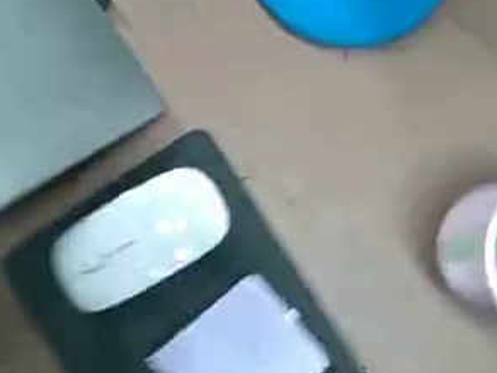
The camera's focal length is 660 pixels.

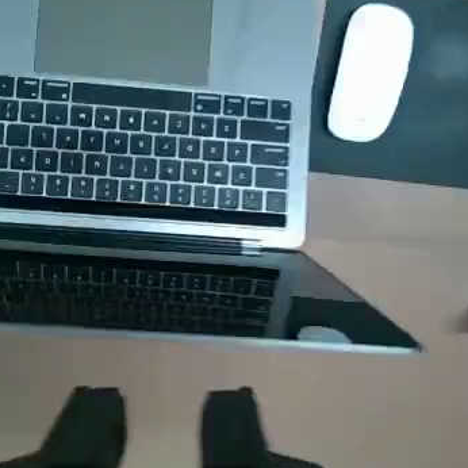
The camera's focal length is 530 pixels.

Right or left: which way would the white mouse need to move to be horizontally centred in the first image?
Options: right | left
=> right
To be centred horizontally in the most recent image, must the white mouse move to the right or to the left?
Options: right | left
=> left
